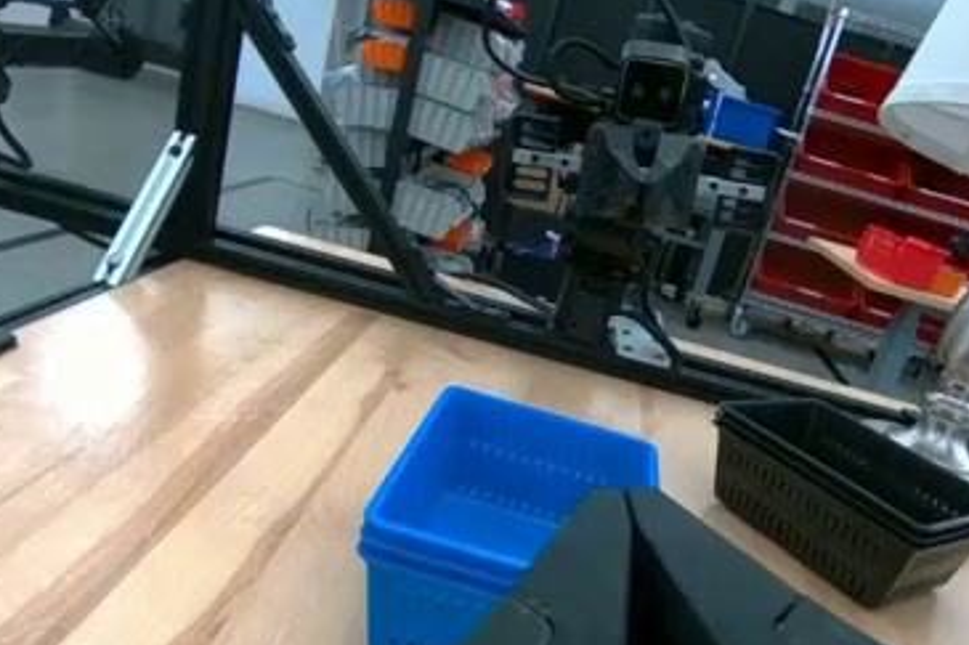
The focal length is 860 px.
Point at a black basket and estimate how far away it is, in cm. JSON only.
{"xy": [856, 502], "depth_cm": 47.4}
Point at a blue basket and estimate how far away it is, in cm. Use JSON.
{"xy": [500, 465], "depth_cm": 44.8}
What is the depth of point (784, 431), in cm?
59.2
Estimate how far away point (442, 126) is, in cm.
270.1
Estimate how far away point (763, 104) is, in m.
4.147
